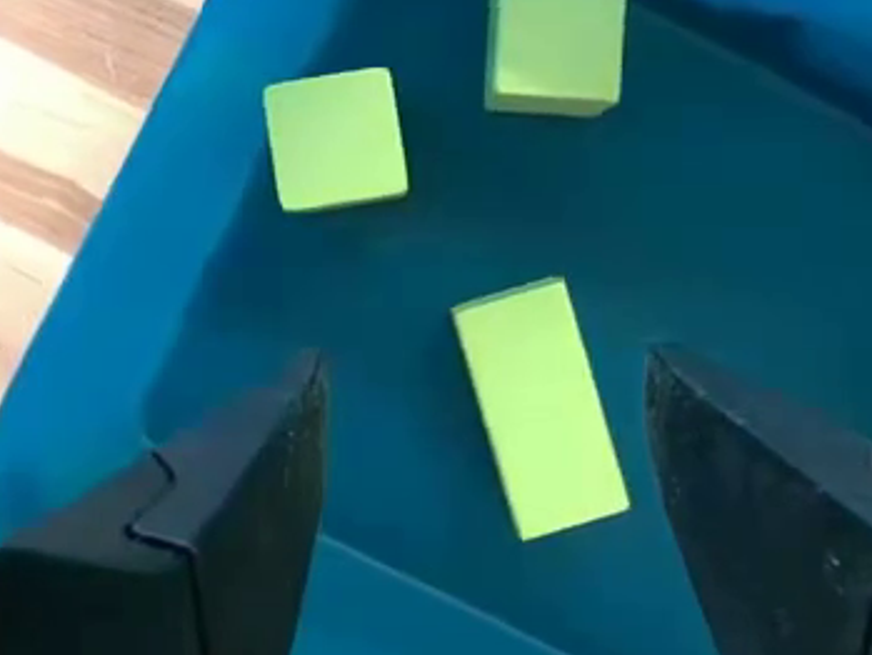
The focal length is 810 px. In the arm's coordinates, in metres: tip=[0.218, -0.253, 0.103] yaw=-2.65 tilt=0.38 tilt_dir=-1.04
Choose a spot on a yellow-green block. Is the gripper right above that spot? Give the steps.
Yellow-green block: at (543, 416)
Spot straight below the gripper: (466, 322)
Offset right in the picture ≈ 0.019 m
Offset up in the picture ≈ -0.022 m
Picture right, in the arm's axes = (cos(yaw), sin(yaw)) = (cos(-2.65), sin(-2.65)) = (-0.882, -0.472)
Picture up, in the arm's axes = (-sin(yaw), cos(yaw)) = (0.472, -0.882)
Move = offset right × picture right + offset up × picture up = 0.019 × (-0.882, -0.472) + (-0.022) × (0.472, -0.882) = (-0.027, 0.010) m
Goal = tip + move = (0.218, -0.253) + (-0.027, 0.010) = (0.191, -0.243) m
Length of the move = √((-0.027)² + 0.010²) = 0.029 m
Lined up (within 0.02 m)? 0.029 ≥ 0.02, so no
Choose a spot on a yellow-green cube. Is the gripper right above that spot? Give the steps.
Yellow-green cube: at (555, 53)
Spot straight below the gripper: (466, 322)
Offset right in the picture ≈ 0.021 m
Offset up in the picture ≈ 0.064 m
Picture right, in the arm's axes = (cos(yaw), sin(yaw)) = (cos(-2.65), sin(-2.65)) = (-0.882, -0.472)
Picture up, in the arm's axes = (-sin(yaw), cos(yaw)) = (0.472, -0.882)
Move = offset right × picture right + offset up × picture up = 0.021 × (-0.882, -0.472) + 0.064 × (0.472, -0.882) = (0.012, -0.066) m
Goal = tip + move = (0.218, -0.253) + (0.012, -0.066) = (0.230, -0.319) m
Length of the move = √(0.012² + (-0.066)²) = 0.067 m
Lined up (within 0.02 m)? 0.067 ≥ 0.02, so no
